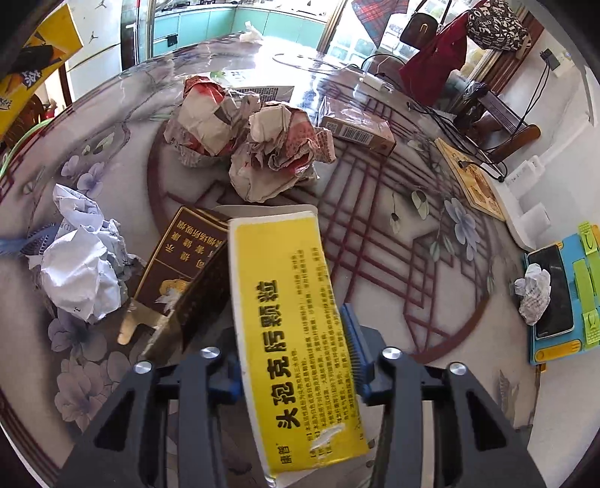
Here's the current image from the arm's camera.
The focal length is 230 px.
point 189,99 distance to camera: 10.7cm
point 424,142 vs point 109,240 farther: point 424,142
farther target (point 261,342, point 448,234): point 448,234
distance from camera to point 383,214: 19.5cm
